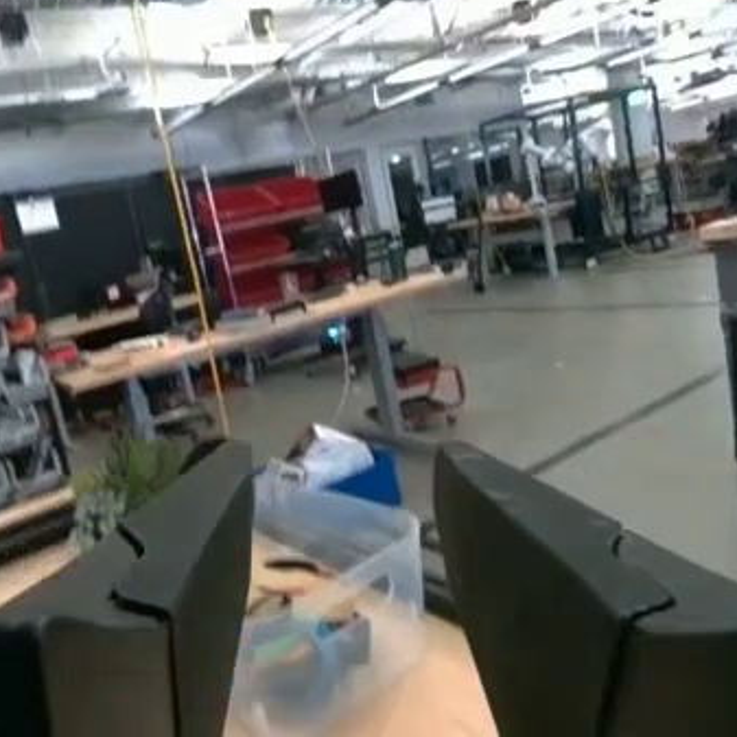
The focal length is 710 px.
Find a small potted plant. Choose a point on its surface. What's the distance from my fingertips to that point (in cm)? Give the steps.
Where the fingertips would meet: pixel (342, 468), depth ≈ 10.9 cm
Small potted plant: pixel (117, 486), depth ≈ 64.5 cm
Forward = object depth - fingertip depth = 64.5 - 10.9 = 53.6 cm
Right of the fingertips ≈ -15.3 cm
Down from the fingertips ≈ 10.8 cm
Distance = √(forward² + right² + down²) = √(53.6² + (-15.3)² + 10.8²) = 56.8 cm
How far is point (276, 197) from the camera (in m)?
4.94
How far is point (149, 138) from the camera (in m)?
5.06
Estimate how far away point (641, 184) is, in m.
5.67
